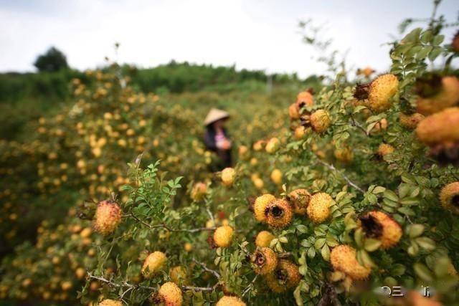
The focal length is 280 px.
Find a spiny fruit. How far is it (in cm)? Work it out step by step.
Location: (348, 262)
Opposite edges: (333, 249), (366, 277)
Apparent size = √((366 − 333)² + (277 − 249)²) = 43 px
True size ≈ 4.0 cm
Distance = focal length × true size ÷ apparent size = 280 × 4.0 ÷ 43 = 26.0 cm
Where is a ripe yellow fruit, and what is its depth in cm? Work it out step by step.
Location: (381, 228)
Opposite edges: (362, 216), (399, 240)
Apparent size = √((399 − 362)² + (240 − 216)²) = 44 px
True size ≈ 3.9 cm
Distance = focal length × true size ÷ apparent size = 280 × 3.9 ÷ 44 = 24.8 cm
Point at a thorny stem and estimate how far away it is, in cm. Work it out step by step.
Location: (149, 288)
Opposite edges: (89, 276), (214, 289)
Apparent size = √((214 − 89)² + (289 − 276)²) = 126 px
True size ≈ 14.7 cm
Distance = focal length × true size ÷ apparent size = 280 × 14.7 ÷ 126 = 32.7 cm
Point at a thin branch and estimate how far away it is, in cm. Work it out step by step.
Location: (170, 228)
Opposite edges: (122, 216), (214, 229)
Apparent size = √((214 − 122)² + (229 − 216)²) = 93 px
True size ≈ 12.8 cm
Distance = focal length × true size ÷ apparent size = 280 × 12.8 ÷ 93 = 38.5 cm
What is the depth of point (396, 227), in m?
0.243
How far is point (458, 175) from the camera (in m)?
0.289
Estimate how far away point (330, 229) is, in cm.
28.1
